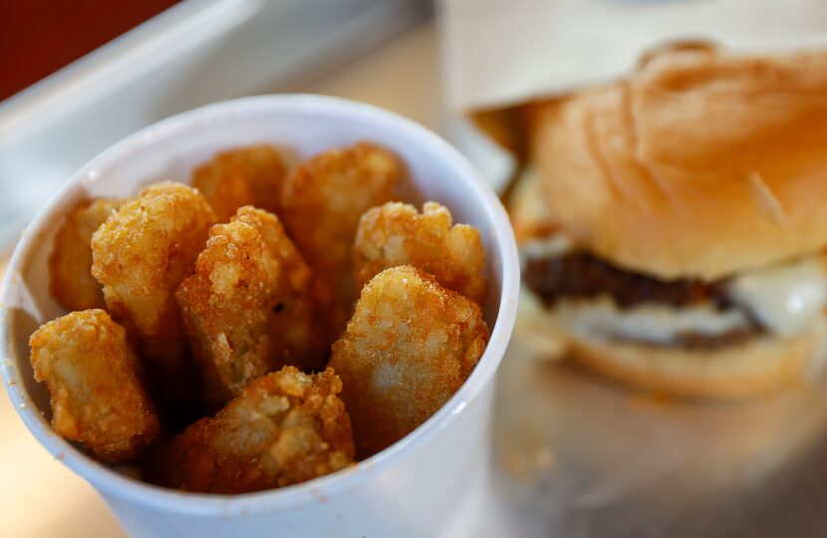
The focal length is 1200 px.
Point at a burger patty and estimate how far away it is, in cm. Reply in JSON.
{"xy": [631, 292], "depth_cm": 34.3}
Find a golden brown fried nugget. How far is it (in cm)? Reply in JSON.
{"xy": [153, 280], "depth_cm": 23.3}
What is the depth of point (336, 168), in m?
0.260
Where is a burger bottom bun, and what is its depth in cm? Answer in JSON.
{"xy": [674, 362], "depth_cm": 34.2}
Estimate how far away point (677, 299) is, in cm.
33.9
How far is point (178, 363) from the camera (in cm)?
24.6
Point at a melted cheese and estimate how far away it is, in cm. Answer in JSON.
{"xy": [646, 321], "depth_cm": 34.7}
